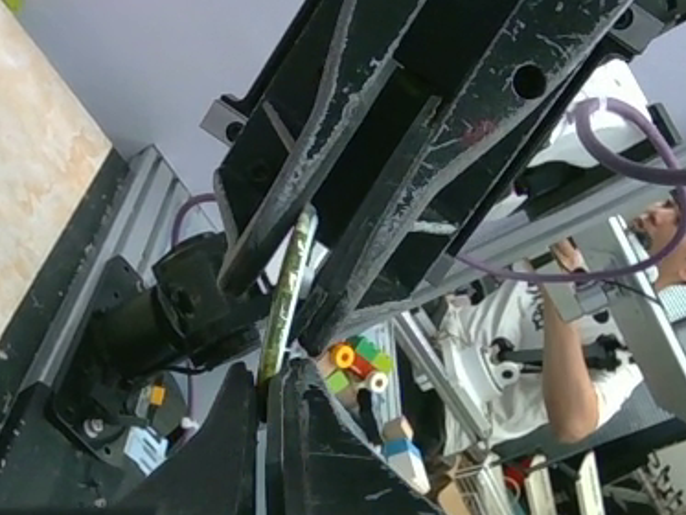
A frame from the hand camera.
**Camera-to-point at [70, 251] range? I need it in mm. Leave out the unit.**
636

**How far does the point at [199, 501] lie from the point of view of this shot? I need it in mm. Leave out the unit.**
80

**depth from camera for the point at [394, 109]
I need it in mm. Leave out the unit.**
206

